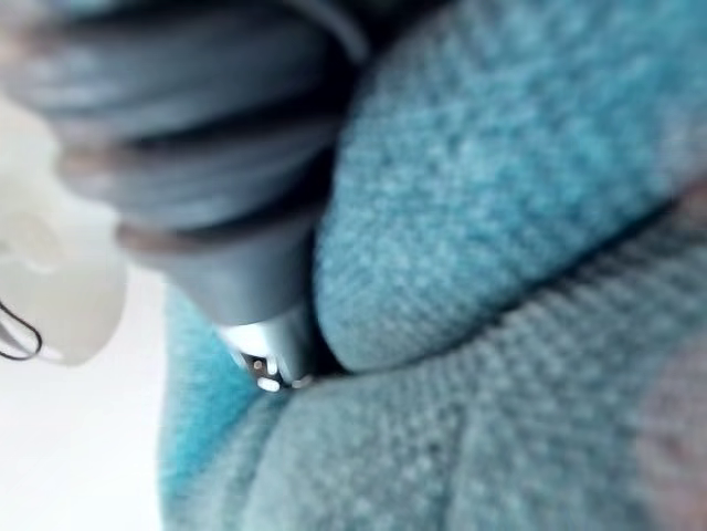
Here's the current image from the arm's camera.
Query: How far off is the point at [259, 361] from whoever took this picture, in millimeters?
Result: ~75 mm
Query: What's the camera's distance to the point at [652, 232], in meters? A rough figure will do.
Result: ~0.04 m
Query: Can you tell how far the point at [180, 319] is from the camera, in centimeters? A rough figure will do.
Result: ~8 cm
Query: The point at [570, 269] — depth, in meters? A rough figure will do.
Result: ~0.04 m
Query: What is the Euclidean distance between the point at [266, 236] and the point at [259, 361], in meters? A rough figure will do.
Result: ~0.03 m
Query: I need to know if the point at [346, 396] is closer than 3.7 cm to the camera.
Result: no
